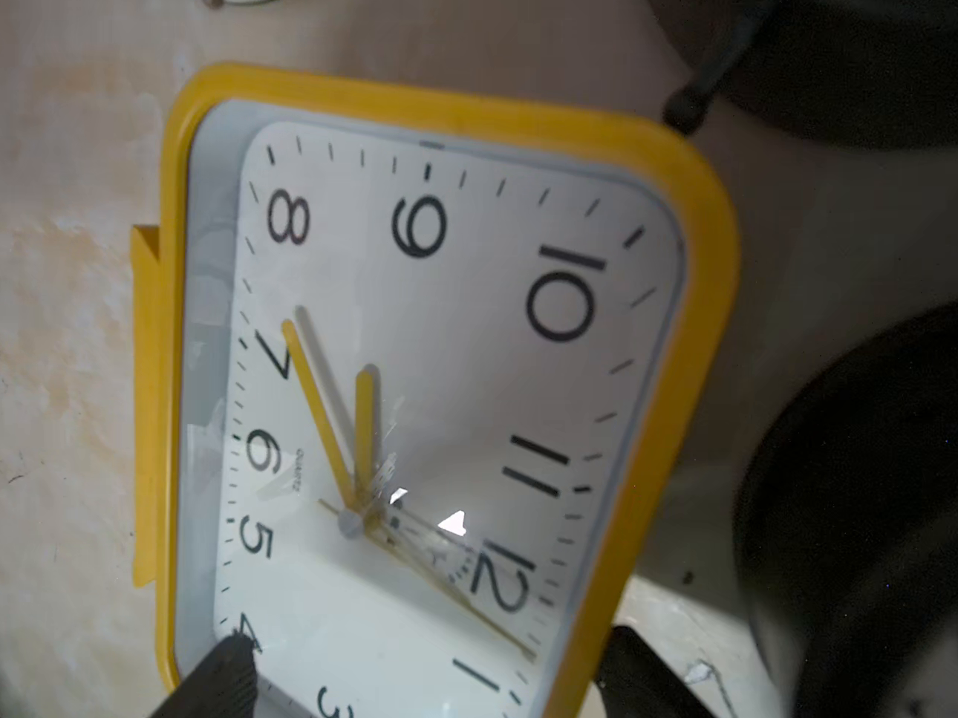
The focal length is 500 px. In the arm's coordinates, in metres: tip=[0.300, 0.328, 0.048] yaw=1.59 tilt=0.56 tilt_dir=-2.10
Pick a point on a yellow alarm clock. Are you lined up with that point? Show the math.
Yellow alarm clock: pixel (428, 380)
Spot straight below the gripper: (445, 643)
Offset right in the picture ≈ -0.004 m
Offset up in the picture ≈ 0.050 m
Picture right, in the arm's axes = (cos(yaw), sin(yaw)) = (cos(1.59), sin(1.59)) = (-0.019, 1.000)
Picture up, in the arm's axes = (-sin(yaw), cos(yaw)) = (-1.000, -0.019)
Move = offset right * picture right + offset up * picture up = -0.004 * (-0.019, 1.000) + 0.050 * (-1.000, -0.019) = (-0.050, -0.005) m
New position = tip + move = (0.300, 0.328) + (-0.050, -0.005) = (0.250, 0.323) m
Distance to move = sqrt((-0.050)^2 + (-0.005)^2) = 0.050 m
Lined up (within 0.02 m)? 0.050 >= 0.02, so no
